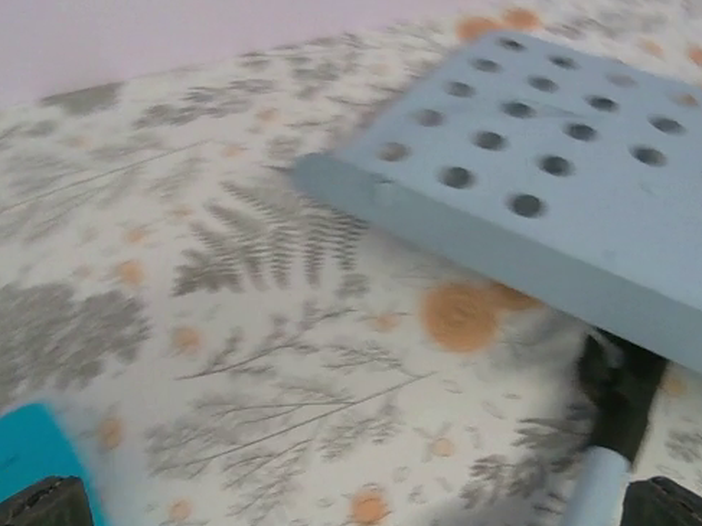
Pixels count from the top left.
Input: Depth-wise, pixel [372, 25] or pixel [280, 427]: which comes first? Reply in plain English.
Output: Of pixel [372, 25] and pixel [280, 427], the lower depth value goes to pixel [280, 427].
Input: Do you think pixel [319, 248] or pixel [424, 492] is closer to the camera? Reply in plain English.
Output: When pixel [319, 248] and pixel [424, 492] are compared by distance to the camera, the closer is pixel [424, 492].
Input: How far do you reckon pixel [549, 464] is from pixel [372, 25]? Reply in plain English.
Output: In the real scene, pixel [549, 464] and pixel [372, 25] are separated by 14.1 inches, point to point.
